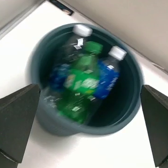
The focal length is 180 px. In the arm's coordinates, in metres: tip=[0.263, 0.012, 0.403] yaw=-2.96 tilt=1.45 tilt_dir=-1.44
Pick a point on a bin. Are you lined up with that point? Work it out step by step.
Bin: at (134, 94)
Going straight down, the gripper lands at: (29, 149)
Offset right in the picture: about 0.169 m
Offset up in the picture: about 0.090 m
Picture right, in the arm's axes = (cos(yaw), sin(yaw)) = (cos(-2.96), sin(-2.96)) = (-0.984, -0.181)
Picture up, in the arm's axes = (-sin(yaw), cos(yaw)) = (0.181, -0.984)
Move = offset right * picture right + offset up * picture up = 0.169 * (-0.984, -0.181) + 0.090 * (0.181, -0.984) = (-0.150, -0.119) m
Goal = tip + move = (0.263, 0.012) + (-0.150, -0.119) = (0.113, -0.107) m
Distance to move = sqrt((-0.150)^2 + (-0.119)^2) = 0.191 m
Lined up (within 0.02 m)? 0.191 >= 0.02, so no
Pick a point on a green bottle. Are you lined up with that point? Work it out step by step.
Green bottle: at (79, 87)
Going straight down, the gripper lands at: (29, 149)
Offset right in the picture: about 0.050 m
Offset up in the picture: about 0.086 m
Picture right, in the arm's axes = (cos(yaw), sin(yaw)) = (cos(-2.96), sin(-2.96)) = (-0.984, -0.181)
Picture up, in the arm's axes = (-sin(yaw), cos(yaw)) = (0.181, -0.984)
Move = offset right * picture right + offset up * picture up = 0.050 * (-0.984, -0.181) + 0.086 * (0.181, -0.984) = (-0.034, -0.094) m
Goal = tip + move = (0.263, 0.012) + (-0.034, -0.094) = (0.229, -0.082) m
Distance to move = sqrt((-0.034)^2 + (-0.094)^2) = 0.100 m
Lined up (within 0.02 m)? 0.100 >= 0.02, so no
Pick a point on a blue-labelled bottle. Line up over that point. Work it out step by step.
Blue-labelled bottle: at (108, 76)
Going straight down, the gripper lands at: (29, 149)
Offset right in the picture: about 0.111 m
Offset up in the picture: about 0.122 m
Picture right, in the arm's axes = (cos(yaw), sin(yaw)) = (cos(-2.96), sin(-2.96)) = (-0.984, -0.181)
Picture up, in the arm's axes = (-sin(yaw), cos(yaw)) = (0.181, -0.984)
Move = offset right * picture right + offset up * picture up = 0.111 * (-0.984, -0.181) + 0.122 * (0.181, -0.984) = (-0.087, -0.140) m
Goal = tip + move = (0.263, 0.012) + (-0.087, -0.140) = (0.176, -0.128) m
Distance to move = sqrt((-0.087)^2 + (-0.140)^2) = 0.165 m
Lined up before the move (within 0.02 m)? 0.165 >= 0.02, so no
